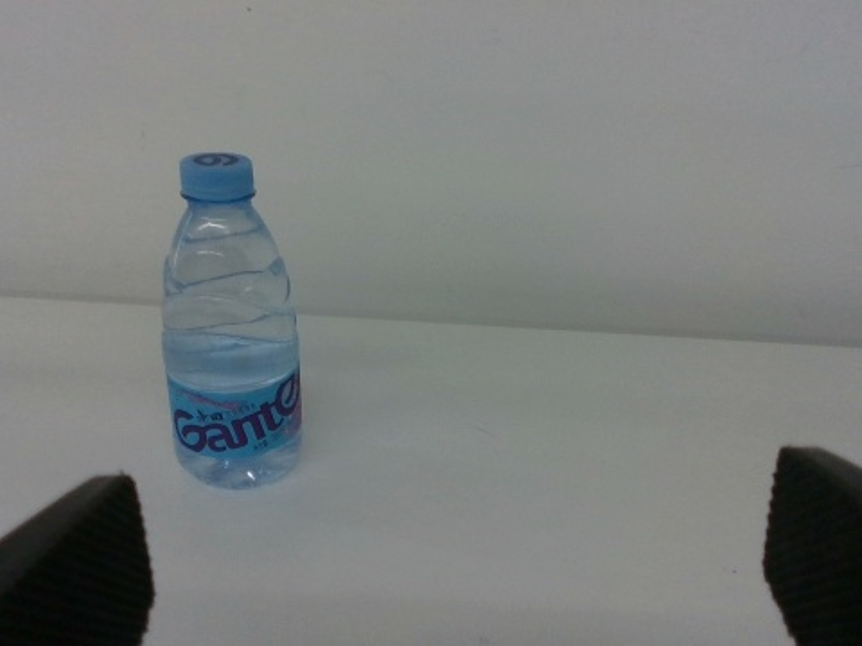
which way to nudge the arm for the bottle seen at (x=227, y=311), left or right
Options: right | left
left
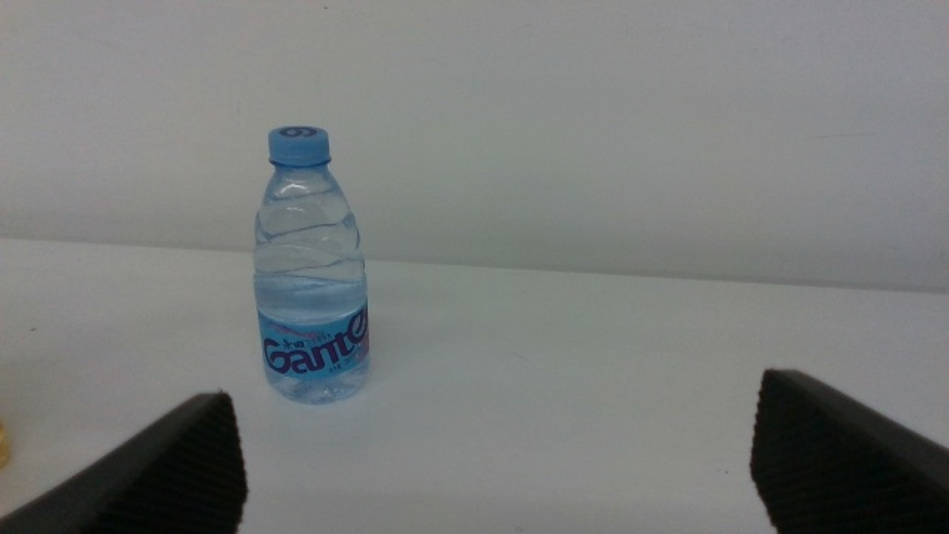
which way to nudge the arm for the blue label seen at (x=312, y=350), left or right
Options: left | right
left
